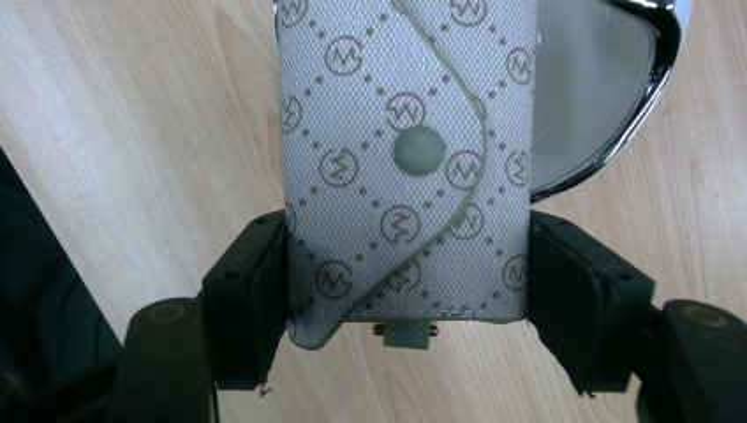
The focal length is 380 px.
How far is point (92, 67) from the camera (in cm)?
19.2
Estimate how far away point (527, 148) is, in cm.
8.4
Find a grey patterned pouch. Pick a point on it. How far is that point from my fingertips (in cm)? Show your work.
Where the fingertips would meet: pixel (403, 233), depth ≈ 11.2 cm
Grey patterned pouch: pixel (406, 166), depth ≈ 8.1 cm
Forward = object depth − fingertip depth = 8.1 − 11.2 = -3.1 cm
Right of the fingertips ≈ -0.2 cm
Down from the fingertips ≈ -1.6 cm
Straight-line distance = √(forward² + right² + down²) = √((-3.1)² + (-0.2)² + (-1.6)²) = 3.5 cm
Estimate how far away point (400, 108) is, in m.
0.079
